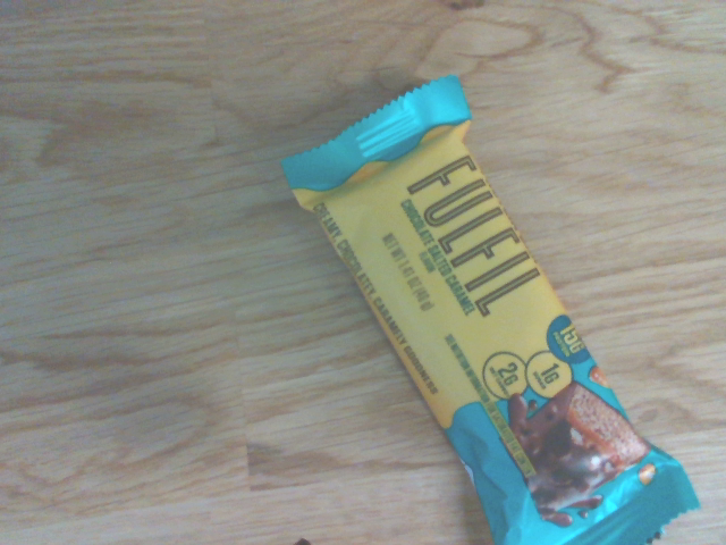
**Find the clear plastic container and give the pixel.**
No clear plastic container in view, so I can't say.

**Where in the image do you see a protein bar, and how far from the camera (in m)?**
(490, 320), 0.18 m

